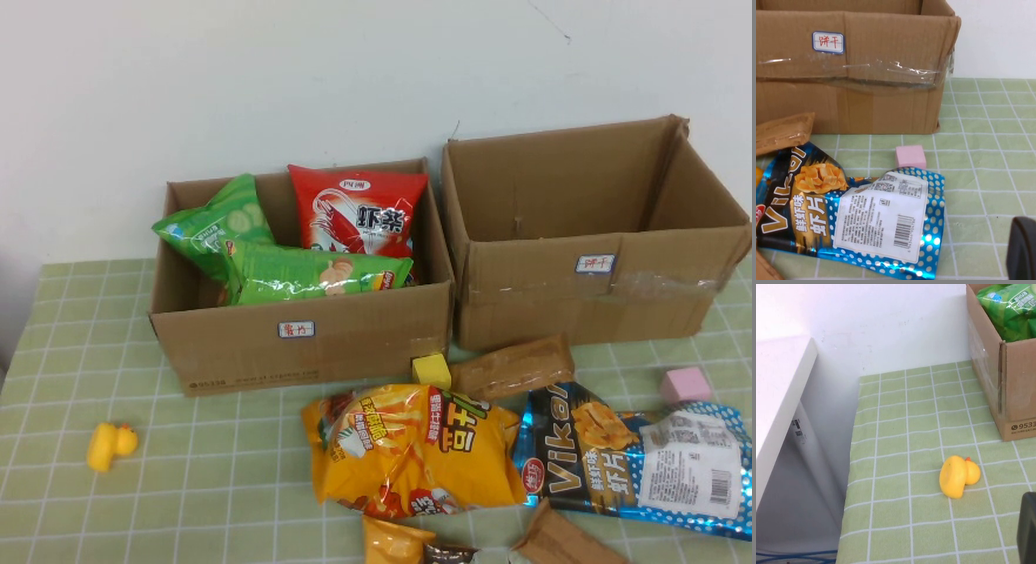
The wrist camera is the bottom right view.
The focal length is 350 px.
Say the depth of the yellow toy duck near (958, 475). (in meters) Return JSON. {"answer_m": 0.416}
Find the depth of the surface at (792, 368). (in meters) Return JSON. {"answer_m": 0.599}
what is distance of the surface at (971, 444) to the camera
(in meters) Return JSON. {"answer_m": 0.494}
